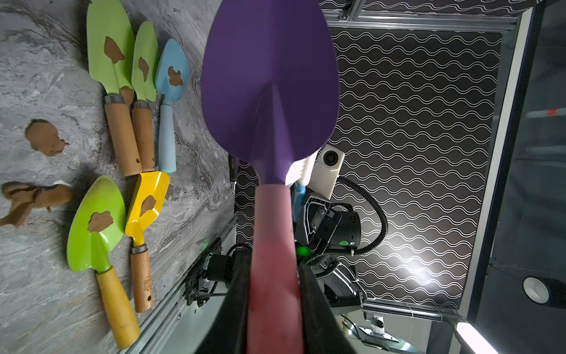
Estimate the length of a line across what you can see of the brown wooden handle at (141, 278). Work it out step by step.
Real size ≈ 8.0 cm
Edges: (139, 253), (144, 311)
Apparent size = √((144 − 139)² + (311 − 253)²) = 58 px
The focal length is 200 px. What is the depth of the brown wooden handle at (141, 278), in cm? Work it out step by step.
Distance from the camera = focal length × real size ÷ apparent size = 200 × 8.0 ÷ 58 = 27.6 cm
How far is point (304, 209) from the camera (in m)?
0.226
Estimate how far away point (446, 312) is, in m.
0.810
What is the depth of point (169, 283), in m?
0.398
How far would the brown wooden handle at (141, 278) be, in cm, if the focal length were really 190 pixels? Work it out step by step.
Distance from the camera = focal length × real size ÷ apparent size = 190 × 8.0 ÷ 58 = 26.2 cm
